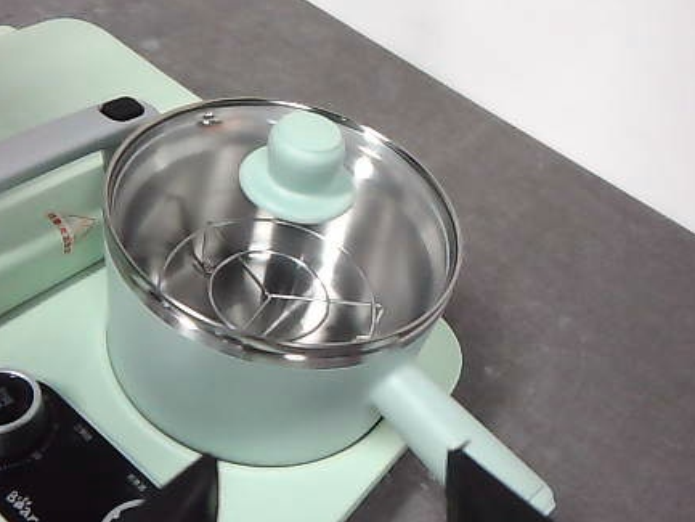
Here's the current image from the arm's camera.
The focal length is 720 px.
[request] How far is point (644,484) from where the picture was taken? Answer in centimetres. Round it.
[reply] It's about 44 centimetres away.
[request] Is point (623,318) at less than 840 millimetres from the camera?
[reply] Yes
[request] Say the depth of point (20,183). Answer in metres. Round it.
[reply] The camera is 0.32 metres from point (20,183).
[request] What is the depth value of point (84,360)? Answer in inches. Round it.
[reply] 13 inches or so.
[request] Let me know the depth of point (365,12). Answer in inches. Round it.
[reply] Its depth is about 29 inches.
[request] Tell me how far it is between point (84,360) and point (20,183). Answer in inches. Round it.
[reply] It's about 3 inches.
